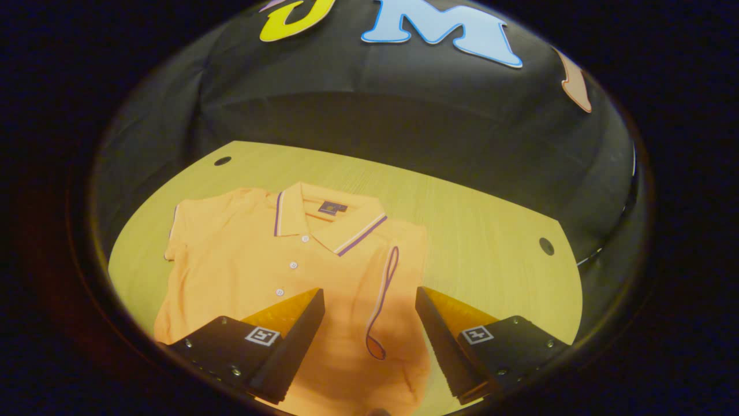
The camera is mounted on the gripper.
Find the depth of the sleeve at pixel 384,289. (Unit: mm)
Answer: 177 millimeters.
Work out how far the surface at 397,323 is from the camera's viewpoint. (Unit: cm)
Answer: 14.9 centimeters.
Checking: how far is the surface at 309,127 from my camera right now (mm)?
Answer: 401 millimeters.
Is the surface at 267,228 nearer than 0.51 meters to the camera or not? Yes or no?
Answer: Yes.
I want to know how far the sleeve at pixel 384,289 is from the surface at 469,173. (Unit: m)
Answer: 0.344 meters.
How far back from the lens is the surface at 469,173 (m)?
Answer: 0.369 meters.
